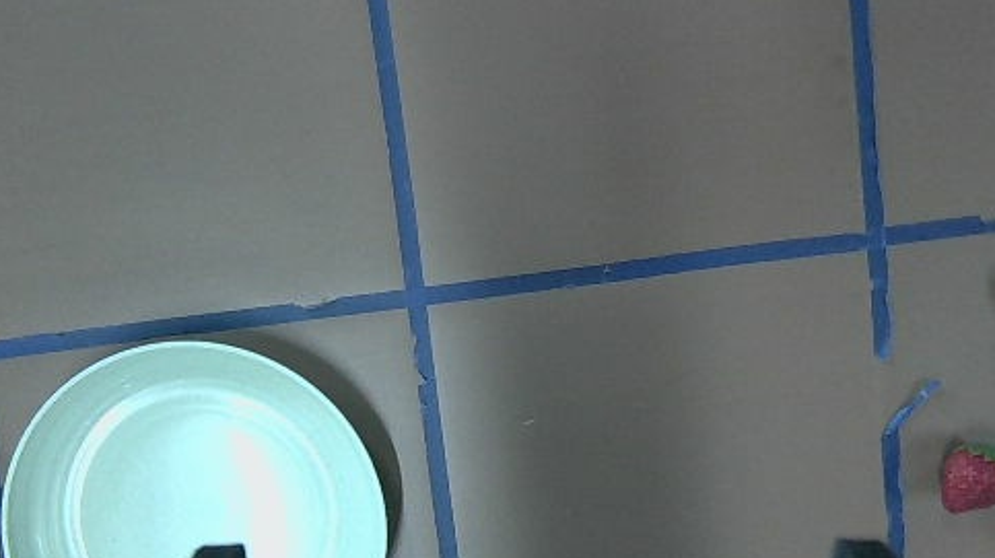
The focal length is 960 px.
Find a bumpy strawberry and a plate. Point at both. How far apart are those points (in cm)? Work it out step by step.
Bumpy strawberry: at (975, 472), depth ≈ 48.3 cm
Plate: at (178, 447), depth ≈ 50.7 cm
Difference across the image ≈ 40.7 cm
Depth difference = 50.7 − 48.3 = 2.4 cm
Distance = √(difference across the image² + depth difference²) = √(40.7² + 2.4²) = 40.8 cm
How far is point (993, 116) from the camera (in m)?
0.487
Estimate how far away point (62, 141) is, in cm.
49.3
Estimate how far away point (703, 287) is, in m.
0.499
